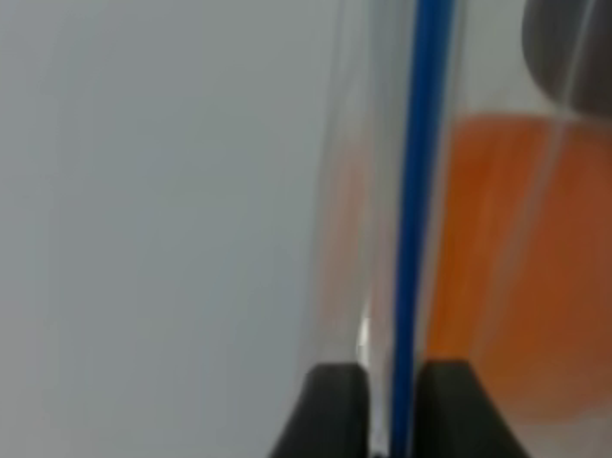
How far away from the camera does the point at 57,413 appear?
44.1cm

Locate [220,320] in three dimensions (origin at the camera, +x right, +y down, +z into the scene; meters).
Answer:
(-0.035, 0.038, 0.442)

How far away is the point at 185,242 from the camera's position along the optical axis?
1.418 ft

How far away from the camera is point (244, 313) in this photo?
443 millimetres

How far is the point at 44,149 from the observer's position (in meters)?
0.418

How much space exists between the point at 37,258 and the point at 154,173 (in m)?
0.057

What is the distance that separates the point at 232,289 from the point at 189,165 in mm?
55

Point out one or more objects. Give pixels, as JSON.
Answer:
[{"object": "blue zipper strip", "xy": [427, 25]}]

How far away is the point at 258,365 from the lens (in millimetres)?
449

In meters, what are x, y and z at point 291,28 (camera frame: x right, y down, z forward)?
(-0.006, -0.081, 0.421)

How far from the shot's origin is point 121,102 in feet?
1.372

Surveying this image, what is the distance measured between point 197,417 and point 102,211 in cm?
9.7

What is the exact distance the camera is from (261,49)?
42.1 centimetres

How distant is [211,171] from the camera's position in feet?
1.402

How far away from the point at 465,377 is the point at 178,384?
0.340m
